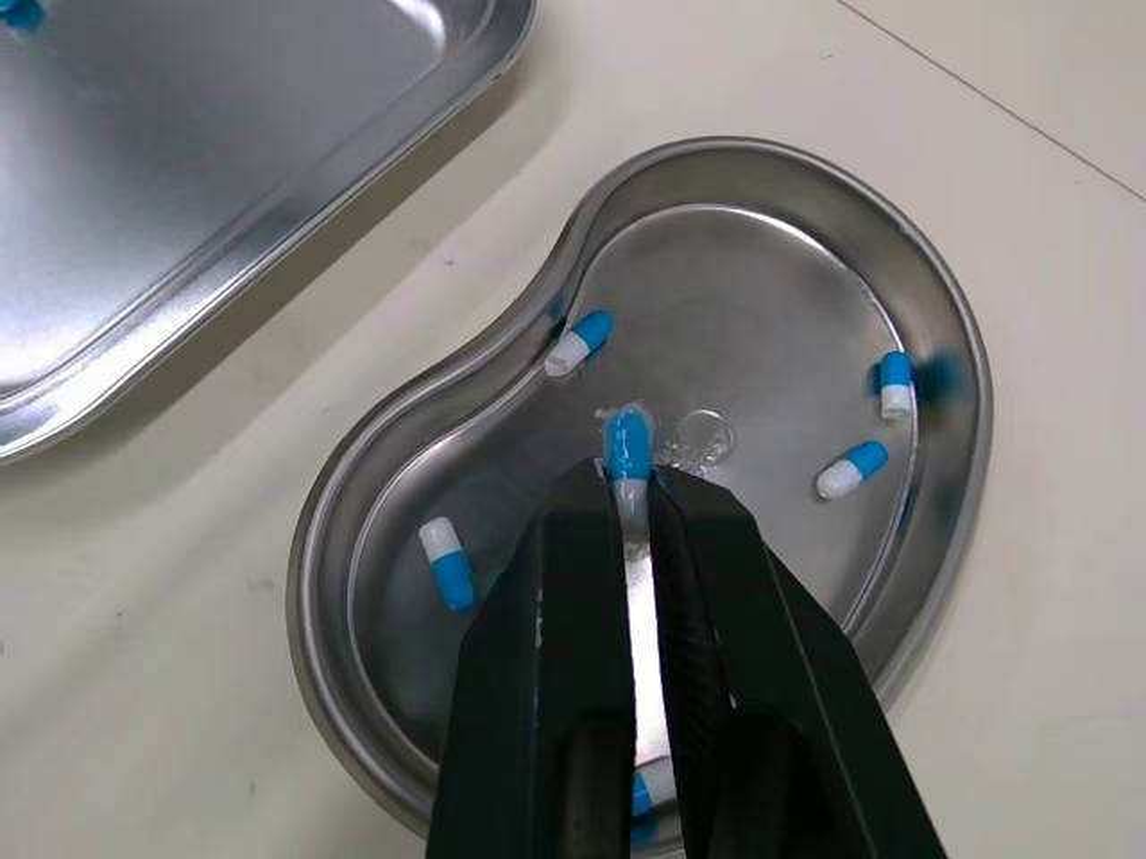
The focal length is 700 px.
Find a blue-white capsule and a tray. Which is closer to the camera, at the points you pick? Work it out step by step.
Blue-white capsule: at (439, 537), depth ≈ 15.4 cm
Tray: at (754, 272), depth ≈ 19.6 cm
Comparison: 15.4 < 19.6
Closer to the camera: blue-white capsule
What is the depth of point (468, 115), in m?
0.202
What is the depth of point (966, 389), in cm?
17.2
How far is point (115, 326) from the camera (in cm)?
16.8
